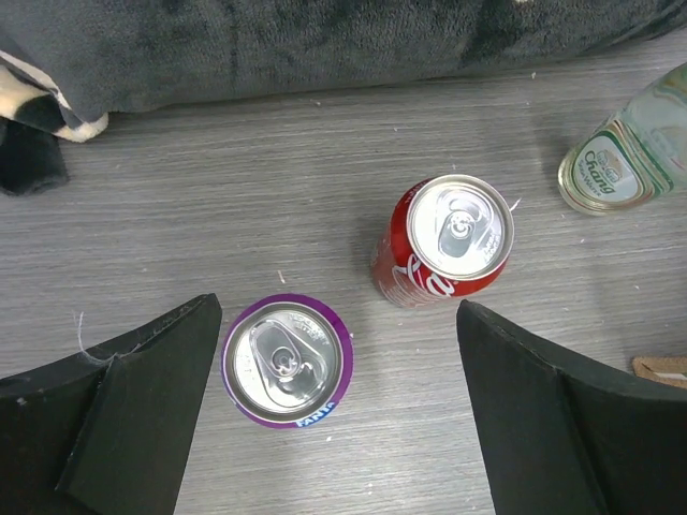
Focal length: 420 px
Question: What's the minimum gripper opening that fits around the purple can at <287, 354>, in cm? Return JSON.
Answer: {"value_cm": 6.0}

